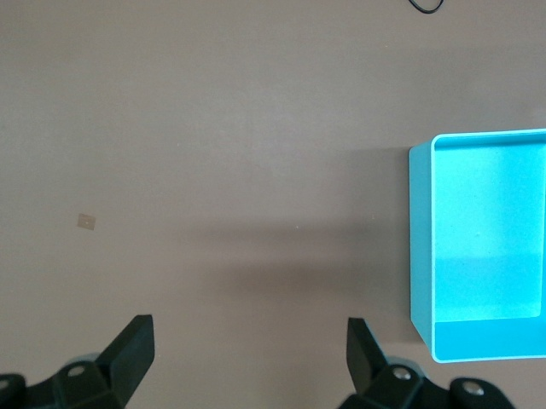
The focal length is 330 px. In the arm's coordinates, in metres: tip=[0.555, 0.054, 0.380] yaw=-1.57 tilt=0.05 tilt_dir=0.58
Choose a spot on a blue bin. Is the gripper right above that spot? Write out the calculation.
Blue bin: at (420, 247)
Spot straight below the gripper: (272, 223)
Gap right in the picture ≈ 0.226 m
Gap up in the picture ≈ -0.034 m
Picture right, in the arm's axes = (cos(yaw), sin(yaw)) = (cos(-1.57), sin(-1.57)) = (0.001, -1.000)
Picture up, in the arm's axes = (-sin(yaw), cos(yaw)) = (1.000, 0.001)
Move = gap right × picture right + gap up × picture up = 0.226 × (0.001, -1.000) + (-0.034) × (1.000, 0.001) = (-0.034, -0.226) m
Target = tip + move = (0.555, 0.054) + (-0.034, -0.226) = (0.521, -0.172) m
Distance to move = √((-0.034)² + (-0.226)²) = 0.229 m
Lined up (within 0.02 m)? 0.229 ≥ 0.02, so no
